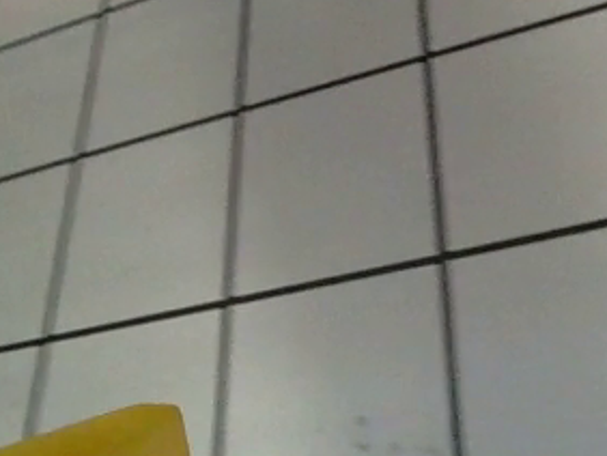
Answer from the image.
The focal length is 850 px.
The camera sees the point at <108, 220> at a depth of 43.6 cm.
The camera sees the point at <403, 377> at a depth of 32.7 cm.
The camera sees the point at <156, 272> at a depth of 40.7 cm.
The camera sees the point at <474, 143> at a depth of 35.1 cm.
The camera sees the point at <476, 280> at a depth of 32.7 cm.
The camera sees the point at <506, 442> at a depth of 29.8 cm.
